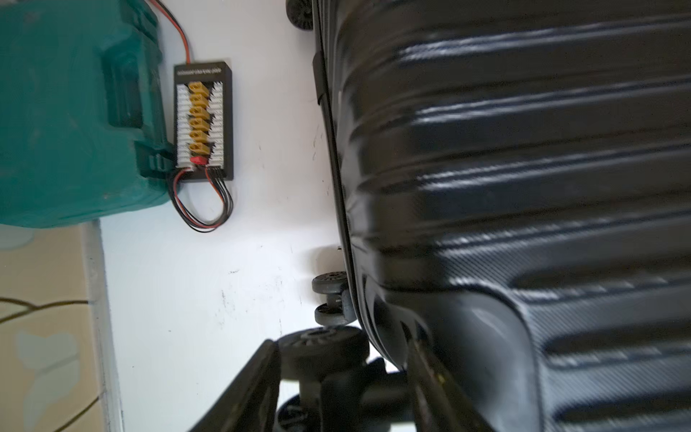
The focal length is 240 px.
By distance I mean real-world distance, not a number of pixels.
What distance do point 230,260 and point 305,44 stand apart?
0.911 ft

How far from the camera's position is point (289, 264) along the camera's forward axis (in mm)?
298

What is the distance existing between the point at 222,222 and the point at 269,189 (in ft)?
0.227

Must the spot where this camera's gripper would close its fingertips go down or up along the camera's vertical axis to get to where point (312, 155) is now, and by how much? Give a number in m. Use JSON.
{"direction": "up", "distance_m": 0.120}

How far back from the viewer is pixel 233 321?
297 millimetres

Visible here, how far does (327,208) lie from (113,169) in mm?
233

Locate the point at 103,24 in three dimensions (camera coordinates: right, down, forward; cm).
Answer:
(-26.9, -19.9, 26.8)

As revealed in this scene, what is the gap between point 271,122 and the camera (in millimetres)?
310

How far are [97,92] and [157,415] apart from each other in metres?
0.360

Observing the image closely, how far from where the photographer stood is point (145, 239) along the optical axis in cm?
30.7

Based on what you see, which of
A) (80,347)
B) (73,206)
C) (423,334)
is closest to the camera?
(423,334)

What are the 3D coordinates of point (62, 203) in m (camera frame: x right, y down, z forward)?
(-0.302, -0.011, 0.258)

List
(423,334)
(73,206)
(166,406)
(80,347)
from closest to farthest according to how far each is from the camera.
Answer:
(423,334) < (73,206) < (166,406) < (80,347)

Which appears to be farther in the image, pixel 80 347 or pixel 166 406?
pixel 80 347

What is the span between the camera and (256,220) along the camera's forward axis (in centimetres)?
30.3

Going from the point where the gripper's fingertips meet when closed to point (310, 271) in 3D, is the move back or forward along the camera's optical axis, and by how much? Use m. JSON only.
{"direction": "forward", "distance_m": 0.201}

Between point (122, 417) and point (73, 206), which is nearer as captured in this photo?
point (73, 206)

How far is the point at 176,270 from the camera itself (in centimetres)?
30.3

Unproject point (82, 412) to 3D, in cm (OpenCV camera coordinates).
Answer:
(-33.7, 23.8, 30.9)

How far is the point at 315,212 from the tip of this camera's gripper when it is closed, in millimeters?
215

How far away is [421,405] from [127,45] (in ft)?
1.368

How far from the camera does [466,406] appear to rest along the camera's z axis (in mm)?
62

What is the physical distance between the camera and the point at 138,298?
0.303 meters

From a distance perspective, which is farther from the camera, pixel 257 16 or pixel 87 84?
pixel 257 16

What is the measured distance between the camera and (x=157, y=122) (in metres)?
0.283

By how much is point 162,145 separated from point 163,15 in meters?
0.182

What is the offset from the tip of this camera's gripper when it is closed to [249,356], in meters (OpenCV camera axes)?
(-0.116, 0.111, 0.198)
